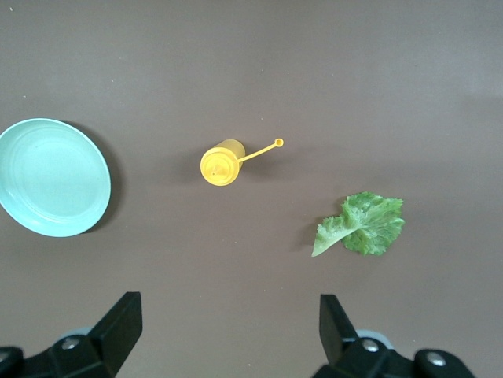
Robot, how far are your fingertips from the leaf? Use a full sentence. Distance from the claw tips to the leaf is estimated at 402 mm.
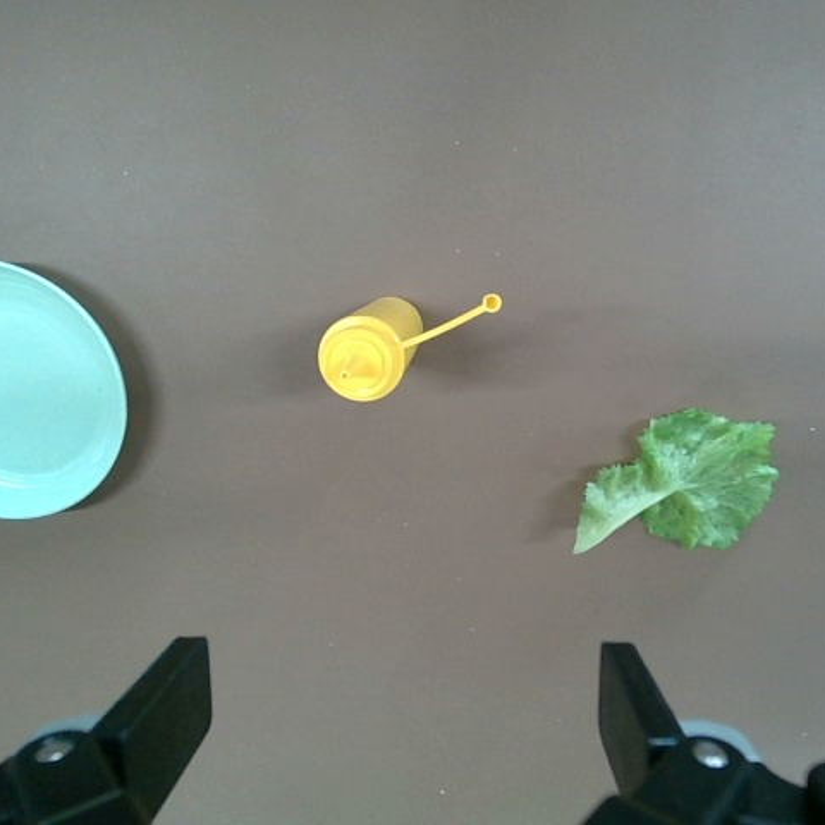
Robot, how far are your fingertips from the leaf? Use a full sentence. Distance from the claw tips to the leaf is estimated at 390 mm.
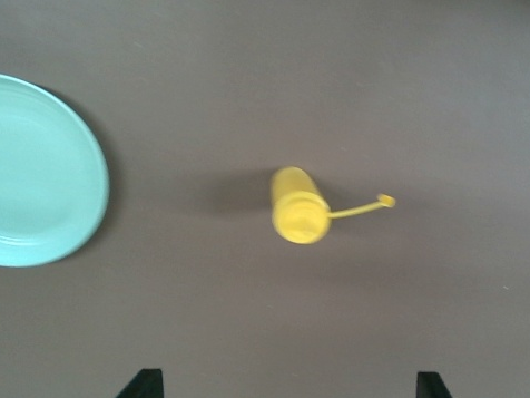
Robot, how far are your fingertips from the mint green plate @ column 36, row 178? Use a full sentence. Distance from the claw tips to the mint green plate is estimated at 429 mm.
